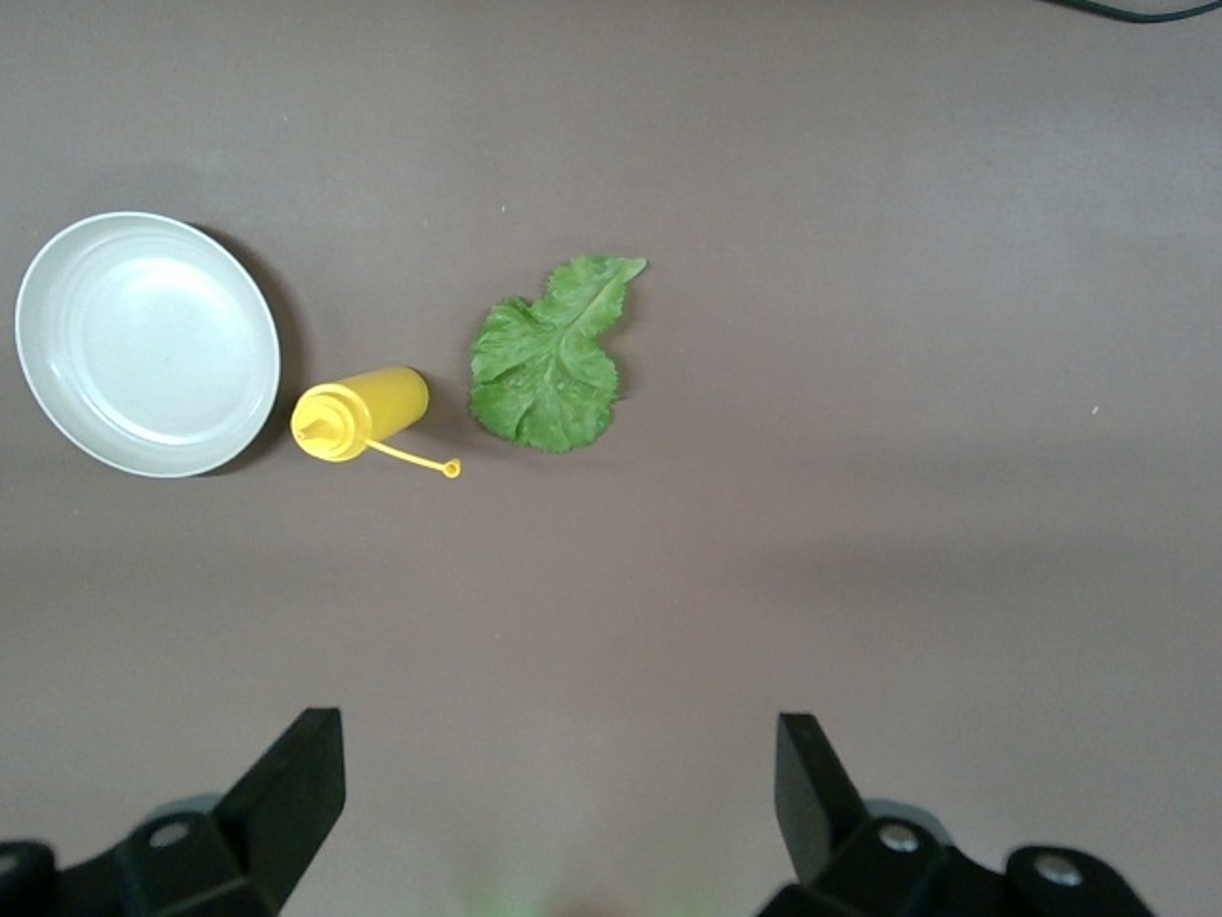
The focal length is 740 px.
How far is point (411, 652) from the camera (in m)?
0.631
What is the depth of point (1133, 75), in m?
0.519
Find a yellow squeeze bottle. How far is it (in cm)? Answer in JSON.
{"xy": [346, 419], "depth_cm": 43.5}
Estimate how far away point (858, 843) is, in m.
0.105
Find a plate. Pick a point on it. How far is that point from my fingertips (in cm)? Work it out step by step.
Where the fingertips would meet: at (567, 730), depth: about 16.4 cm
Plate: at (146, 333), depth: about 56.6 cm
Ahead = object depth - fingertip depth = 56.6 - 16.4 = 40.2 cm
Right of the fingertips: about -35.2 cm
Down from the fingertips: about -15.9 cm
Total distance = sqrt(ahead^2 + right^2 + down^2) = sqrt(40.2^2 + (-35.2)^2 + (-15.9)^2) = 55.7 cm
